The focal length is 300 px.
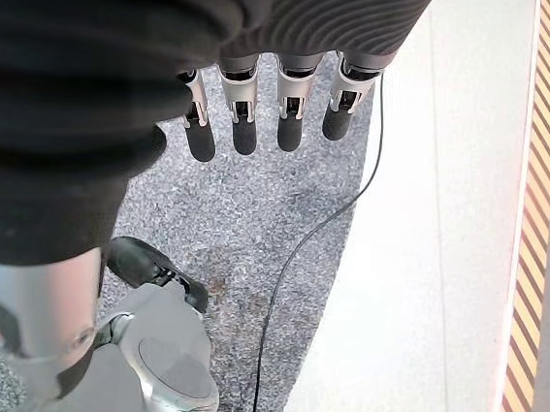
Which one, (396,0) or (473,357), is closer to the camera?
(396,0)

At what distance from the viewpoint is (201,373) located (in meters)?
0.257

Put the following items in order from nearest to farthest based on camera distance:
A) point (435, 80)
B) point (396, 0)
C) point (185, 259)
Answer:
point (396, 0) < point (185, 259) < point (435, 80)

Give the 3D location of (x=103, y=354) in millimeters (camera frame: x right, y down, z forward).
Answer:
(-114, 99, 196)

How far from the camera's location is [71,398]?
15.4 centimetres

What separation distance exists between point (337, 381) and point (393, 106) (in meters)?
0.629

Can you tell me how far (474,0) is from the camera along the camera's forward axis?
0.923 m

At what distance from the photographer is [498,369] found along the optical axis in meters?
0.659

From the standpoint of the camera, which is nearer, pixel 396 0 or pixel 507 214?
pixel 396 0

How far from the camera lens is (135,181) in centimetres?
56.7

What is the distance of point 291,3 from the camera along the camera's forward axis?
0.240 feet

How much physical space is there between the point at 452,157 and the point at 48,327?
861 millimetres

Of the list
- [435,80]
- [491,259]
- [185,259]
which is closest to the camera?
[185,259]

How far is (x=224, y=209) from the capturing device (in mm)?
594

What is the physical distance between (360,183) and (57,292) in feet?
2.183

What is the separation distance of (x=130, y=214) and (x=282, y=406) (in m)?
0.442

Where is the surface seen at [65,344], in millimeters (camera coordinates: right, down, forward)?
(-65, 43, 91)

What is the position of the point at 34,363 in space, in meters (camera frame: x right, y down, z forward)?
(-0.074, 0.048, 0.090)

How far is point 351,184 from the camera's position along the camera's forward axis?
0.674m

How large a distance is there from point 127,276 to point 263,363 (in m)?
0.285

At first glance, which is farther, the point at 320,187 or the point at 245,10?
the point at 320,187

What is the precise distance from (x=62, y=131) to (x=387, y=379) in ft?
2.298

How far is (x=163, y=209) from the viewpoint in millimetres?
566
